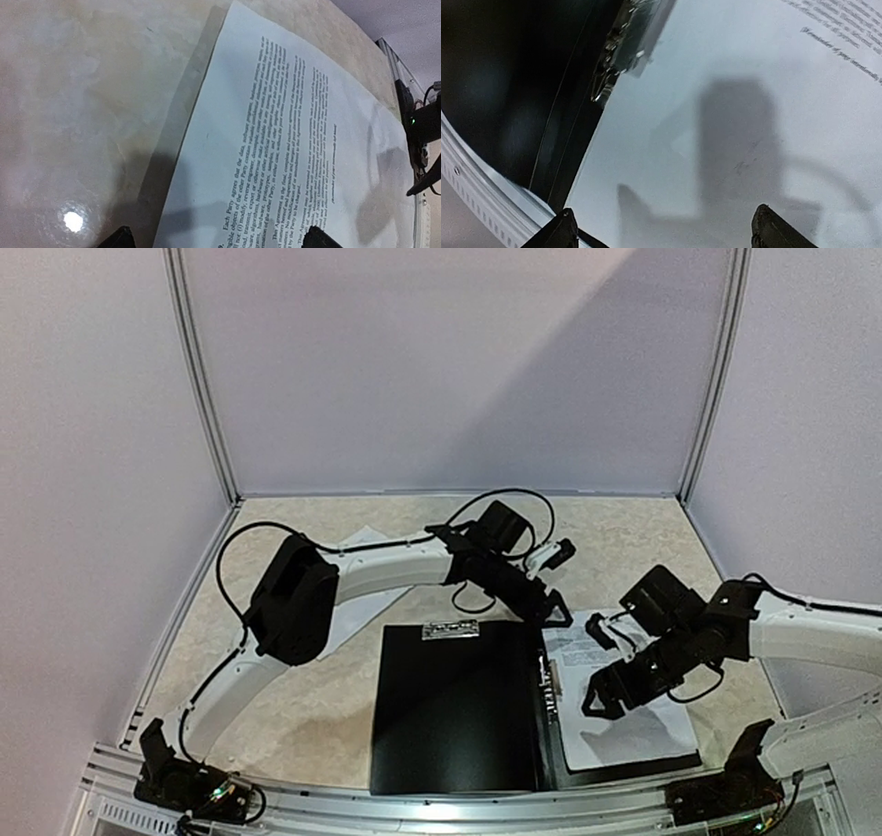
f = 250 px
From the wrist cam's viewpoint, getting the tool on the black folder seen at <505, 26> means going up.
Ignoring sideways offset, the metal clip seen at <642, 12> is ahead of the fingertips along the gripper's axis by 6 centimeters.
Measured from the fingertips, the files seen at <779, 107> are 8 centimeters away.
